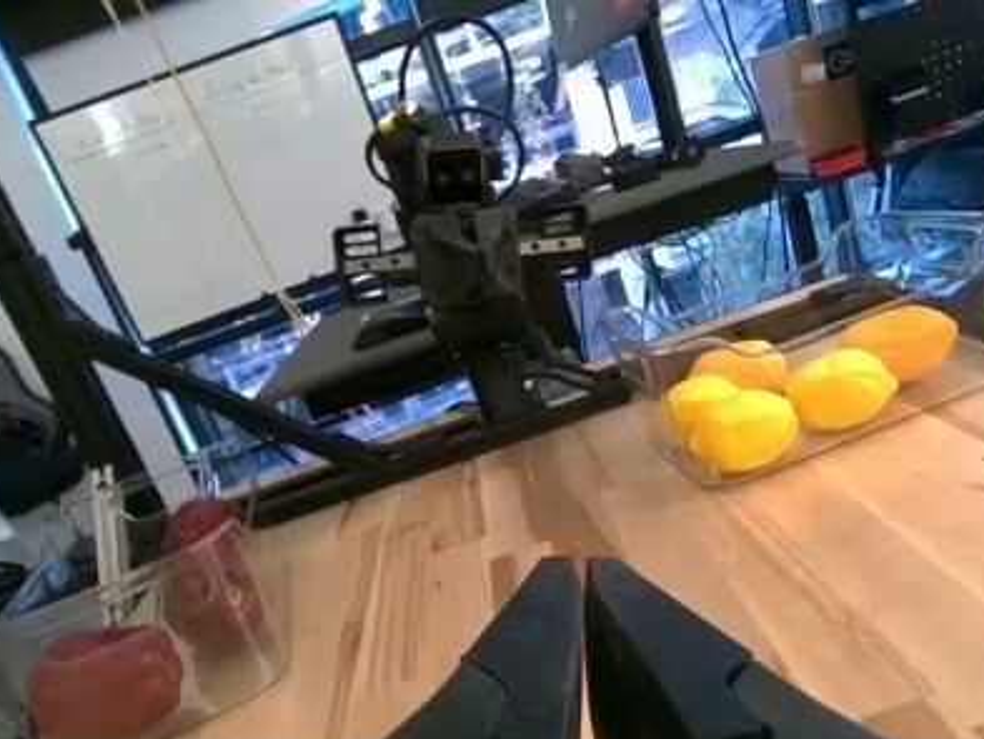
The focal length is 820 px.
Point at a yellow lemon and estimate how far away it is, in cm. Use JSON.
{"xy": [842, 387], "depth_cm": 53.7}
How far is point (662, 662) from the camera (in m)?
0.075
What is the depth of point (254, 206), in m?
3.098
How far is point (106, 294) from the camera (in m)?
3.147
